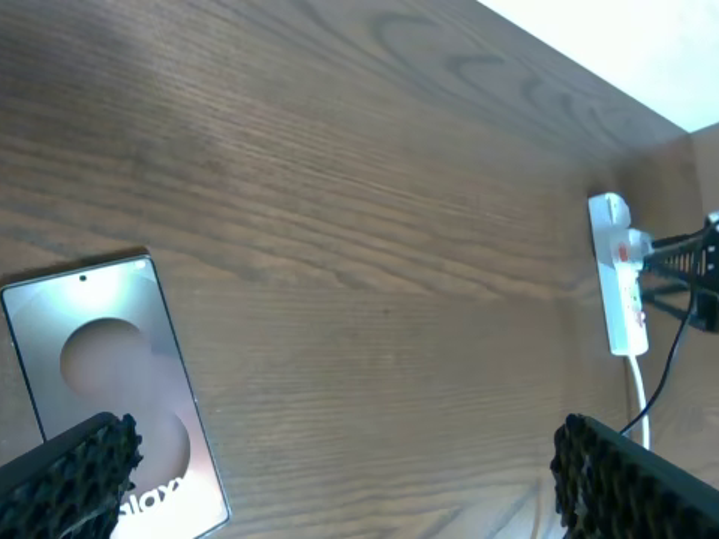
* **axial distance tip to the phone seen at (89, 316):** 14.9 cm
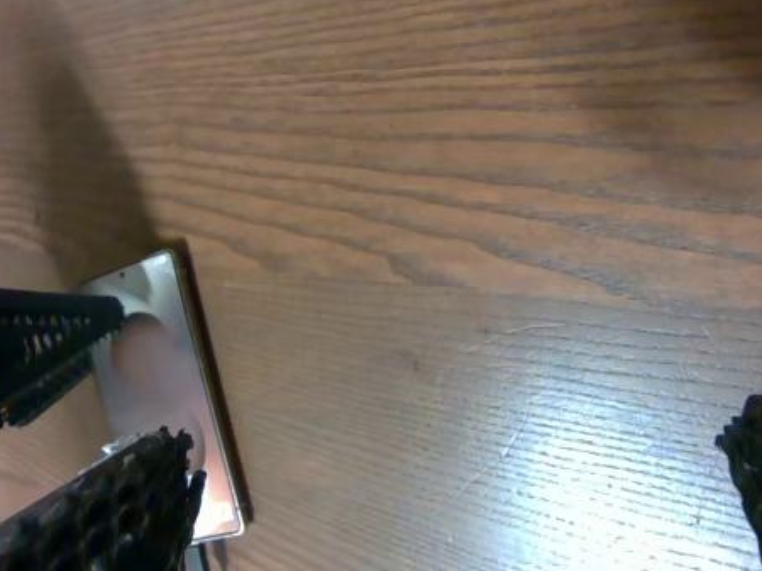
* **axial distance tip to the phone:** 19.2 cm
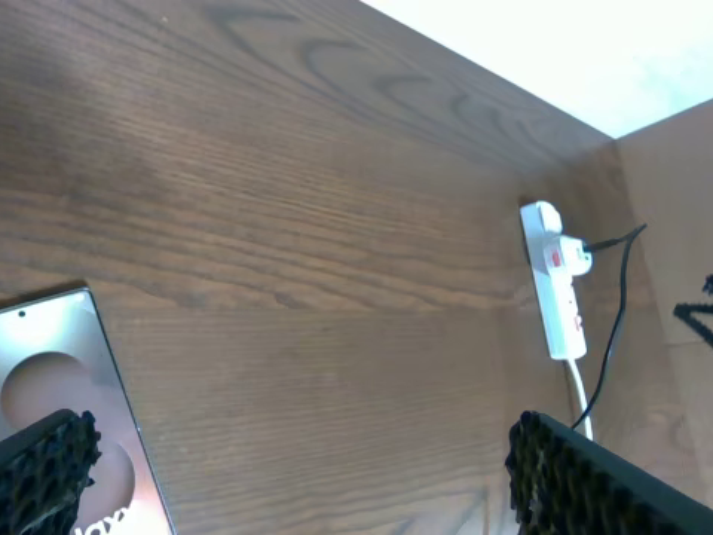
* **axial distance tip to the phone:** 14.1 cm
